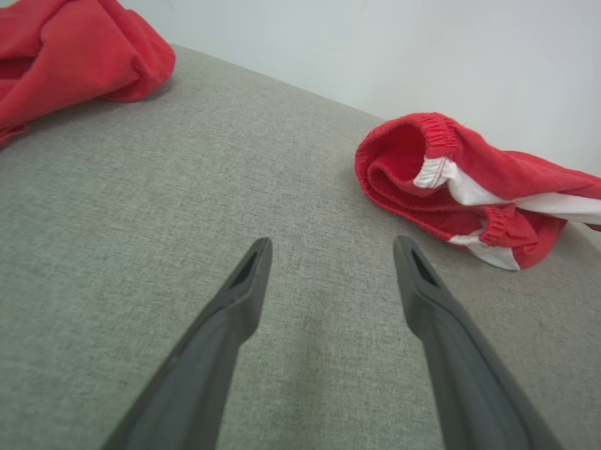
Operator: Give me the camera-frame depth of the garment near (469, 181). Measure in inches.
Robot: 6.8 in
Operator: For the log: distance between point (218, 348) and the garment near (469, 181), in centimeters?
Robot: 16.7 cm
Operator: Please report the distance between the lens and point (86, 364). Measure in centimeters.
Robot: 11.9 cm
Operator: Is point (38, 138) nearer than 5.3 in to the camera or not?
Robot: Nope
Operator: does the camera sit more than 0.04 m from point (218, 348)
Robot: Yep
